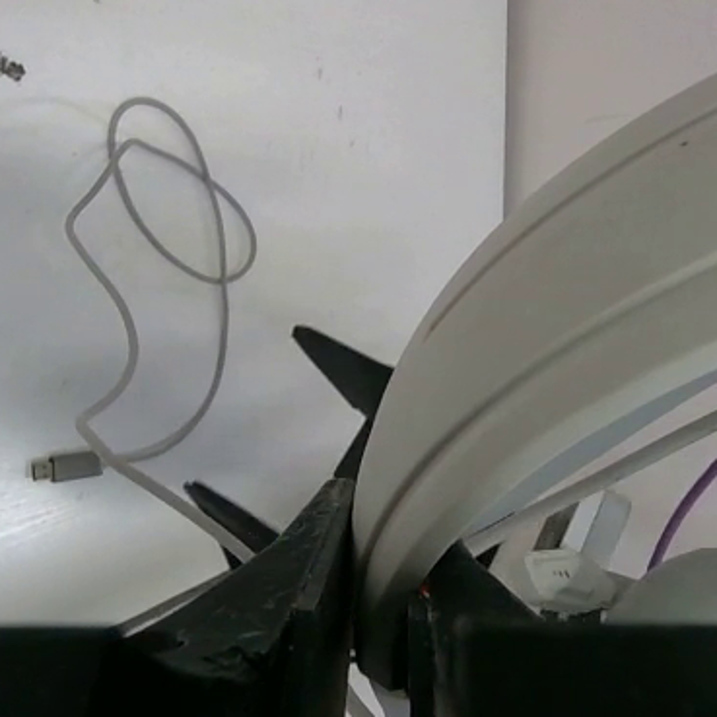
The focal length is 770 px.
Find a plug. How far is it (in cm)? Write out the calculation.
Location: (61, 467)
Endpoints: (32, 475), (98, 460)
Span in pixels = √((98 - 32)² + (475 - 460)²) = 68 px
Physical span ≈ 4.4 cm
Depth = focal length · physical span / span in pixels = 770 · 4.4 / 68 = 49.8 cm
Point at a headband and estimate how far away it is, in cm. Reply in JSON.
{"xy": [706, 234], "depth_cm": 7.6}
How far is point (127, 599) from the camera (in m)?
0.572
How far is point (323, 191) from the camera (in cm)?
65.6
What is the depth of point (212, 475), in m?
0.616
